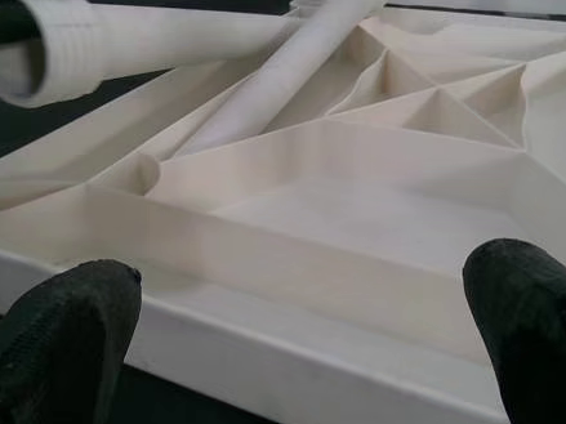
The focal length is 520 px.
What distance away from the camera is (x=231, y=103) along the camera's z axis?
0.294m

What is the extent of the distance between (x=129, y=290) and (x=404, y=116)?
9.63 inches

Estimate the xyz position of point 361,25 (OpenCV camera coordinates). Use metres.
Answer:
(0.064, -0.155, 0.437)

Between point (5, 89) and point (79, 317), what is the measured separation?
185 mm

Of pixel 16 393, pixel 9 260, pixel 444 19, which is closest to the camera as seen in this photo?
pixel 16 393

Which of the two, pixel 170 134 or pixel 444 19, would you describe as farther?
pixel 444 19

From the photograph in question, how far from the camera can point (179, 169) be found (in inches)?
9.60

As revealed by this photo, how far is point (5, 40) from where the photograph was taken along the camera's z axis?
0.663 ft

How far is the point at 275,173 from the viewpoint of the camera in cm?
27.9

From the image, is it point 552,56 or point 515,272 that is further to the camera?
point 552,56

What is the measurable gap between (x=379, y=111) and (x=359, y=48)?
6.12 inches

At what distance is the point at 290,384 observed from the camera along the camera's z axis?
148mm

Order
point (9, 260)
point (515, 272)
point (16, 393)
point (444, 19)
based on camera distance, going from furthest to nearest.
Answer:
1. point (444, 19)
2. point (9, 260)
3. point (515, 272)
4. point (16, 393)

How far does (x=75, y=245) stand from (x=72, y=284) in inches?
6.00

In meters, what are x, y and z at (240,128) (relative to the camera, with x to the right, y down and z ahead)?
(-0.023, -0.045, 0.281)

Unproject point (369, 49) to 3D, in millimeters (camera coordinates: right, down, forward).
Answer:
(68, -129, 420)

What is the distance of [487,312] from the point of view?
0.091 meters

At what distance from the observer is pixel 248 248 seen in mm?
195

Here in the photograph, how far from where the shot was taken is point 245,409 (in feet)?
0.542

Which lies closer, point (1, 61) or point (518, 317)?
point (518, 317)

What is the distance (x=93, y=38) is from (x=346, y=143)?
0.444 ft

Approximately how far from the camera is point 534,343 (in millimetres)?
77

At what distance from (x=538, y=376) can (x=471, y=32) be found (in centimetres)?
40.4
